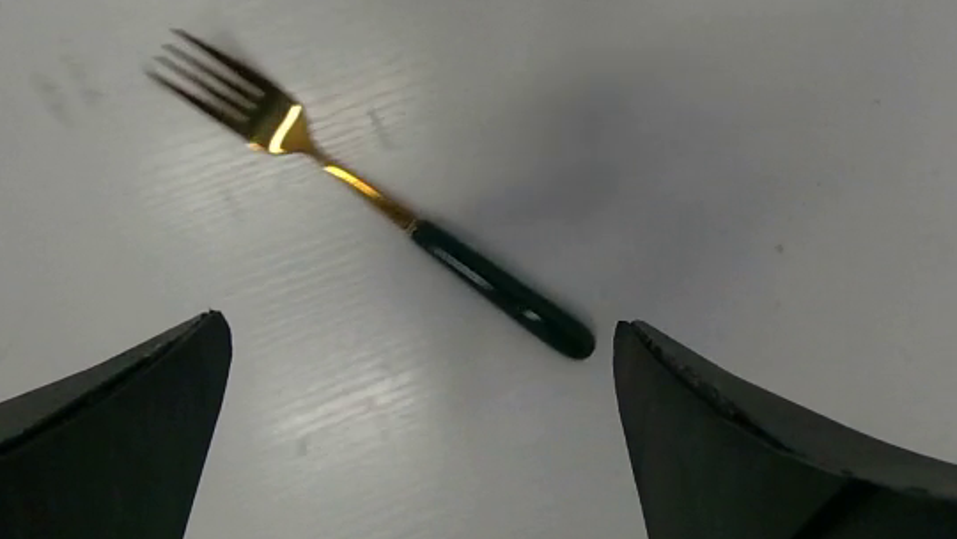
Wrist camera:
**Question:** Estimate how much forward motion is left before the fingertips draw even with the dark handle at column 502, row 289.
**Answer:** 7.4 cm

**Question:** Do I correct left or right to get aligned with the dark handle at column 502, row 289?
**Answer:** Right

